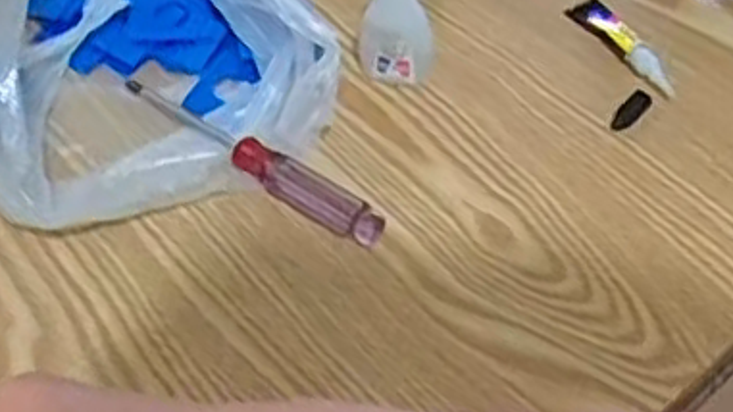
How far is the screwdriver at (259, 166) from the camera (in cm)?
49.6
